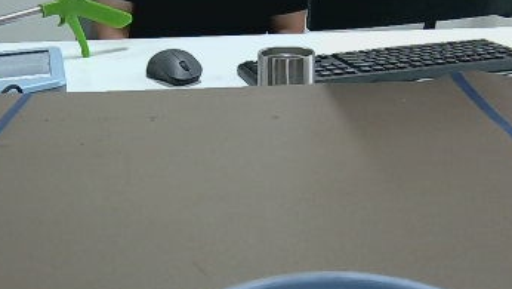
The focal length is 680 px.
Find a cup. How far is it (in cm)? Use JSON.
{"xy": [280, 64], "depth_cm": 67.3}
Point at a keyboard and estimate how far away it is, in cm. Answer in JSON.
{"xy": [409, 62], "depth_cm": 102.7}
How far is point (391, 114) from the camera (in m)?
0.563
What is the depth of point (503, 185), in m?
0.432
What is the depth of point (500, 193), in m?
0.423
